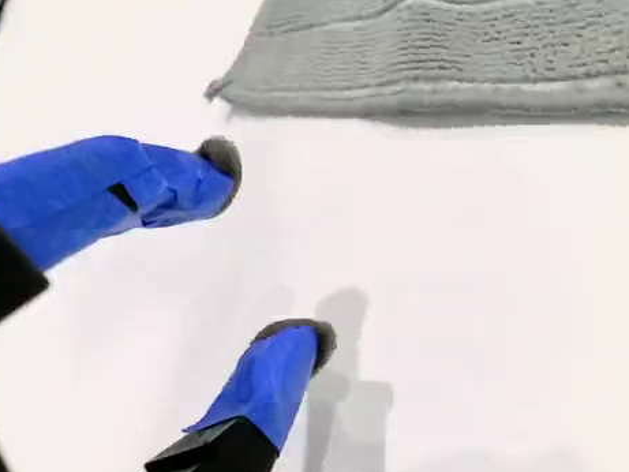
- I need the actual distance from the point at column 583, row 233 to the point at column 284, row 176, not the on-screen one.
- Roughly 0.11 m
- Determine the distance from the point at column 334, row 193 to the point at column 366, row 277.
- Roughly 0.03 m
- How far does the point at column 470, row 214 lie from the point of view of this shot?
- Roughly 0.14 m
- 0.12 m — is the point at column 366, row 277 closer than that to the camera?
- No
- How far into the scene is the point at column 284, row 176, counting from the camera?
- Roughly 0.20 m
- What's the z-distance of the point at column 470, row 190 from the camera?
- Roughly 0.15 m
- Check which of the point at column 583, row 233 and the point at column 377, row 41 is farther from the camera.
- The point at column 377, row 41
